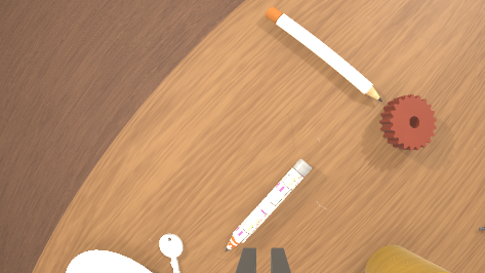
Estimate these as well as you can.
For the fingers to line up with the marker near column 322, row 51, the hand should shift 5 cm right.
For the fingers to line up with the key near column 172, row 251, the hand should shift 9 cm left.
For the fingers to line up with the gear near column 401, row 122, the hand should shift 12 cm right.
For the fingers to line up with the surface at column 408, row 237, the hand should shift 15 cm right.
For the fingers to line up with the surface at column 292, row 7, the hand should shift 3 cm right.
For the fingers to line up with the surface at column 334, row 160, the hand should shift 6 cm right.
